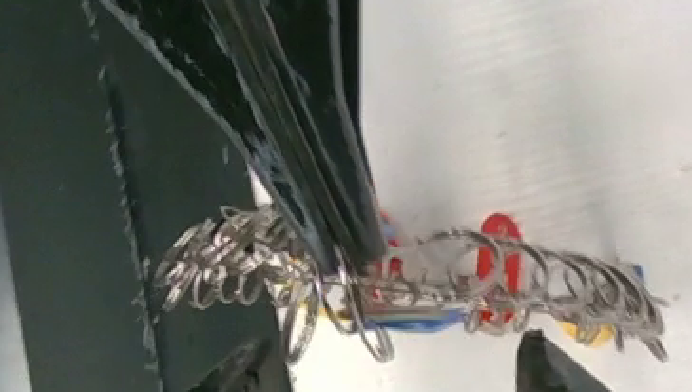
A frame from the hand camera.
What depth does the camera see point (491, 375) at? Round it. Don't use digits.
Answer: thirty-five centimetres
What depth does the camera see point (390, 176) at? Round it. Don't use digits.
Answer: thirty-seven centimetres
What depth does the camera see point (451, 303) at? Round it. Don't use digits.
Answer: nineteen centimetres
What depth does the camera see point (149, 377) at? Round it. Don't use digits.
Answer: thirty-nine centimetres
